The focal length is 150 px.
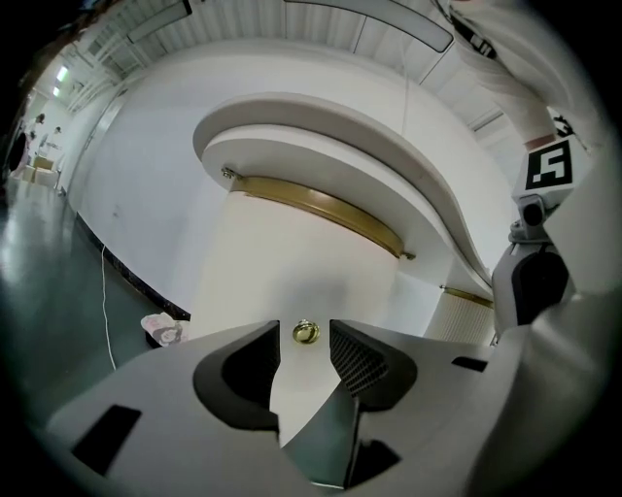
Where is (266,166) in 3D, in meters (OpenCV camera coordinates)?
(-0.041, -0.079, 0.128)

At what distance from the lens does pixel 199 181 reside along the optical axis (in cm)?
62.9

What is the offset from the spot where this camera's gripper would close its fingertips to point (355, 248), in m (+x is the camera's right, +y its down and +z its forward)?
(0.041, -0.054, 0.042)

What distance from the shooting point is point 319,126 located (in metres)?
0.081

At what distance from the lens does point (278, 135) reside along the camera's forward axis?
89mm

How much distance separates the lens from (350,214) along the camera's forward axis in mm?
144

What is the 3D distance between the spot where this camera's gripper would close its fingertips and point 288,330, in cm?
4.9

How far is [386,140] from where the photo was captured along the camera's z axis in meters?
0.072

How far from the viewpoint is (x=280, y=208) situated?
14.5cm

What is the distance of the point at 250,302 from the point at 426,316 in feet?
2.499

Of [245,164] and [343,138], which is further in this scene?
[245,164]

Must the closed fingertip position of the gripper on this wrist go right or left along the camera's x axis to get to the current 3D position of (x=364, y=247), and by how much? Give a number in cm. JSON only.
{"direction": "right", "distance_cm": 5.3}

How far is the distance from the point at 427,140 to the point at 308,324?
1367mm

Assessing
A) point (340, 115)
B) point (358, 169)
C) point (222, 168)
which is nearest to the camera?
point (340, 115)

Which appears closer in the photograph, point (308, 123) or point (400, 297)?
point (308, 123)

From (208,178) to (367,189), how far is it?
0.834 metres

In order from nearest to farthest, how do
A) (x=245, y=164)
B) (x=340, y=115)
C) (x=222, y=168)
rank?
(x=340, y=115)
(x=245, y=164)
(x=222, y=168)

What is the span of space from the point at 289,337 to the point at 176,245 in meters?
0.839

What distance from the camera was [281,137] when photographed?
0.089m

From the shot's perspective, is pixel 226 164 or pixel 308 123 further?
pixel 226 164

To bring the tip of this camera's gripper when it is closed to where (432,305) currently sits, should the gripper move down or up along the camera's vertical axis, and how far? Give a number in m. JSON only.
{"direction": "down", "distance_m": 0.206}

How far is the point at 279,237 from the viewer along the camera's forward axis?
0.469 feet

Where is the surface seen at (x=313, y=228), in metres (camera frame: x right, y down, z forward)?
(0.004, -0.020, 0.143)

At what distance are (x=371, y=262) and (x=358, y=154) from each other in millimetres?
115

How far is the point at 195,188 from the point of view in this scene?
627mm

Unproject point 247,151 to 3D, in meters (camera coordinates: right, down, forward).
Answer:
(-0.056, -0.088, 0.113)

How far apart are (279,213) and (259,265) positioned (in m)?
0.056
